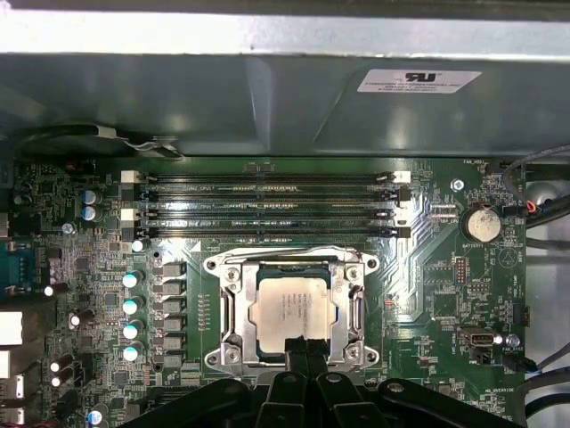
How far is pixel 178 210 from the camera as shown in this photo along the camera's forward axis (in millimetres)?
206

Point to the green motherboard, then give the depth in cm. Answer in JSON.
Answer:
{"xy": [427, 277], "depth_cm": 21.4}

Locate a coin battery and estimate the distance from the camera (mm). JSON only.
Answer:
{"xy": [482, 223], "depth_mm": 209}

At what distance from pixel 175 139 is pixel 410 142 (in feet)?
0.401

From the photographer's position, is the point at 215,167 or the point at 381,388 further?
the point at 215,167

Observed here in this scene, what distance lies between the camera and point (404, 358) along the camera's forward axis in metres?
0.214

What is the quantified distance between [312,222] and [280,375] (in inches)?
4.35

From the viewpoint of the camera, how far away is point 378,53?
60mm

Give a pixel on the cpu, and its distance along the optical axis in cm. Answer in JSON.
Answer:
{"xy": [289, 308], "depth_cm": 20.3}

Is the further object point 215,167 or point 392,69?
point 215,167

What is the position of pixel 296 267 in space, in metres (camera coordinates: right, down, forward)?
(0.007, 0.029, 0.205)

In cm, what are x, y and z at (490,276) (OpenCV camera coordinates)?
(12.7, 3.6, 21.6)

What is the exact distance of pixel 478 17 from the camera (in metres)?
0.060

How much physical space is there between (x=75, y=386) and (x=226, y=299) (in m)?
0.096

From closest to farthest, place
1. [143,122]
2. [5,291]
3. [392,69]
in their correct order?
1. [392,69]
2. [143,122]
3. [5,291]

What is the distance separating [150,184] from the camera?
20.0 cm

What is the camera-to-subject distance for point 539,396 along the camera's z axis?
0.228 m

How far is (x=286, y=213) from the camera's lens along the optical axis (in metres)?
0.209

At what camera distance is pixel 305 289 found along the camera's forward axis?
20.3 centimetres

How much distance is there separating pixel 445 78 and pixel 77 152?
187 mm
